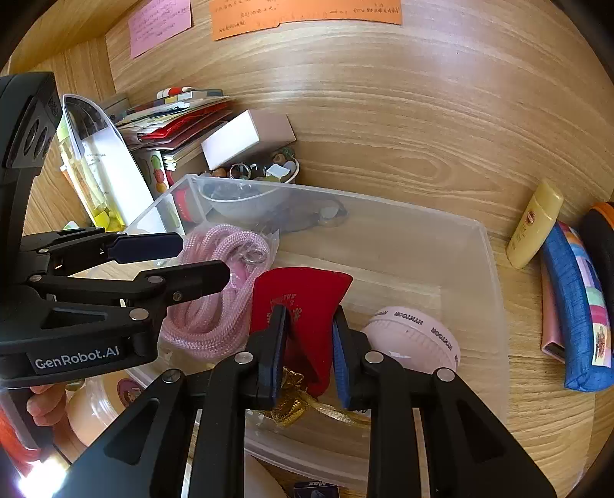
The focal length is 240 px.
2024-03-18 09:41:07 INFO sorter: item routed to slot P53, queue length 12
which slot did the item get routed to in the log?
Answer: the item was routed to slot P53.
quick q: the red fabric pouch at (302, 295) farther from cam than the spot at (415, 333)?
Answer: yes
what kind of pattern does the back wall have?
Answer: light wood grain
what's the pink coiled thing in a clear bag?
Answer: a bundle of cord or rope
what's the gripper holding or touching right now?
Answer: its two fingertips are at the red pouch in the clear bin.
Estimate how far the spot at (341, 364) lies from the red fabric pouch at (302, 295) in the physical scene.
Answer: 0.045m
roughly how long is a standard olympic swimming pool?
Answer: 50 metres
